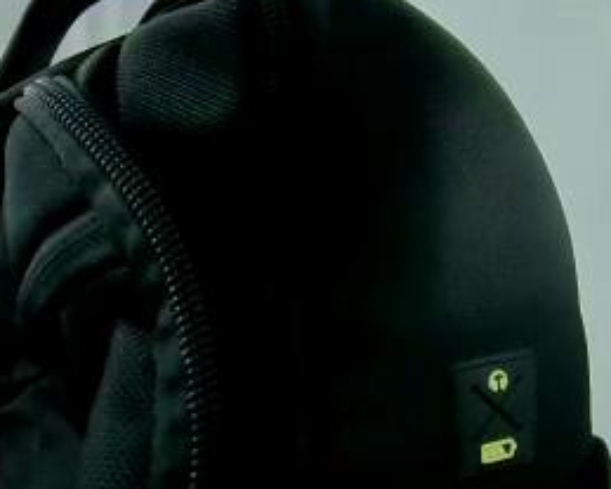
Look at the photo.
closer to viewer the point at (390, 421) vs the point at (107, 34): The point at (390, 421).
sensor-to-point at (3, 109) distance: 0.130 meters.
distance from camera to the point at (428, 346): 0.110 meters.
the point at (425, 393) depth value: 0.108 meters.
viewer distance to the point at (421, 242): 0.112 meters.
distance between the point at (421, 242) and the point at (3, 109): 0.187 meters.
